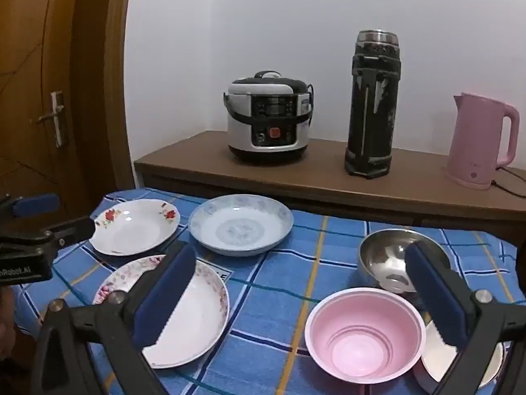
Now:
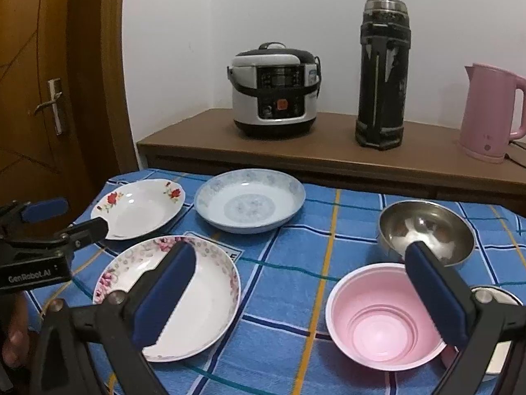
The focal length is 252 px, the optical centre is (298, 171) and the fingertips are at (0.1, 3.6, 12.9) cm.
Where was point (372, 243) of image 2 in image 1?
[353, 268]
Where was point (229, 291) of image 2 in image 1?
[218, 308]
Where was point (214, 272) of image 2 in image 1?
[205, 290]
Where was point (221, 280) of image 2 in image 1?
[211, 298]
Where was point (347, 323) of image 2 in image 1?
[326, 341]
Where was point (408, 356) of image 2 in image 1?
[384, 371]
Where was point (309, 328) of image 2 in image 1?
[291, 344]
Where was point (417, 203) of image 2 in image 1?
[398, 231]
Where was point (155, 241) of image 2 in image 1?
[151, 258]
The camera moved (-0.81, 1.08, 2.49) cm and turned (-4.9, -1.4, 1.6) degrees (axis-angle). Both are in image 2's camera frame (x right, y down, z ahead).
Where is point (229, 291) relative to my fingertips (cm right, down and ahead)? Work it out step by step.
In image 1: (218, 308)
Lens distortion: too large to triangulate
Depth ≈ 24.0 cm
Right of the camera ≈ -7.5 cm
Down from the camera ≈ 12.8 cm
From the fingertips = (right, down, depth) - fingertips = (-7.5, 12.8, 24.0) - (0.1, 3.6, 12.9) = (-7.6, 9.2, 11.1) cm
Between the fingers? no
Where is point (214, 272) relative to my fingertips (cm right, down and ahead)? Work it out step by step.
In image 1: (205, 290)
Lens distortion: too large to triangulate
Depth ≈ 26.8 cm
Right of the camera ≈ -9.9 cm
Down from the camera ≈ 11.9 cm
From the fingertips = (right, down, depth) - fingertips = (-9.9, 11.9, 26.8) - (0.1, 3.6, 12.9) = (-10.0, 8.3, 13.9) cm
Between the fingers? no
